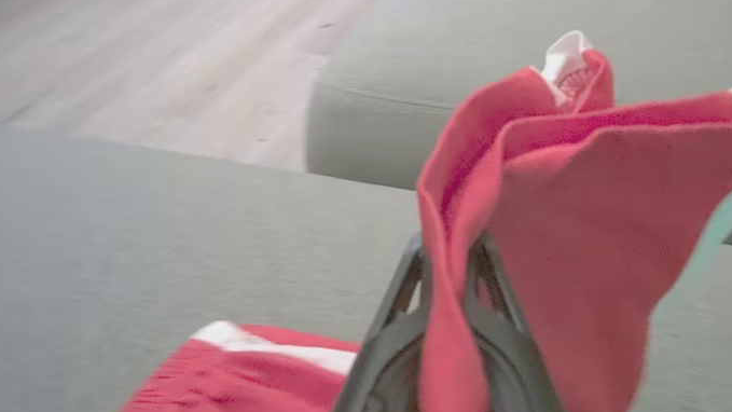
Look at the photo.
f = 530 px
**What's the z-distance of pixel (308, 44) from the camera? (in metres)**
1.35

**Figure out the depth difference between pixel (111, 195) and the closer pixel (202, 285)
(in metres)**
0.08

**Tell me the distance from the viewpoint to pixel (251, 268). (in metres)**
0.31

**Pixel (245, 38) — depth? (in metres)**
1.42

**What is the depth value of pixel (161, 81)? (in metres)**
1.32

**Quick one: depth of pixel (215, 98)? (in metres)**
1.22

